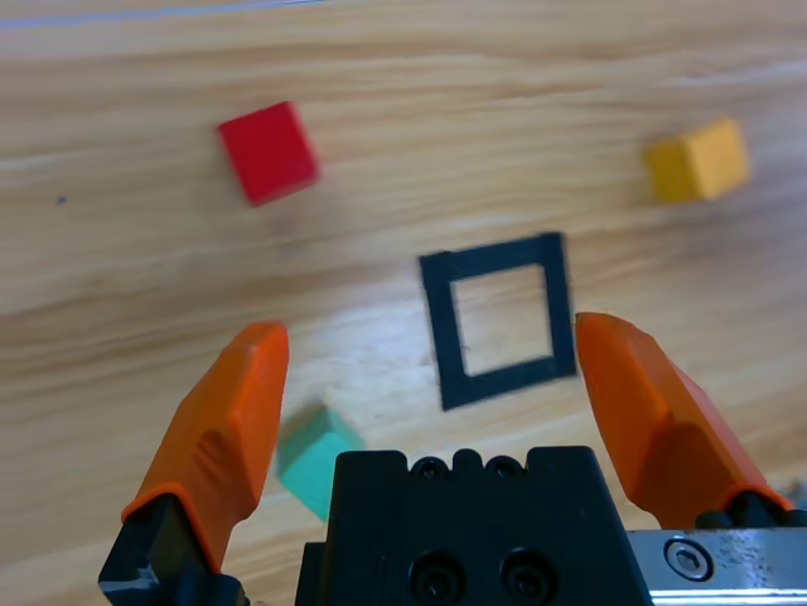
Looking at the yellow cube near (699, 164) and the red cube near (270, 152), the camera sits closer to the red cube.
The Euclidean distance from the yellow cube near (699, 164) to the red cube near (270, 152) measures 25.4 centimeters.
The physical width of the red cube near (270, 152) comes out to 3.8 centimeters.
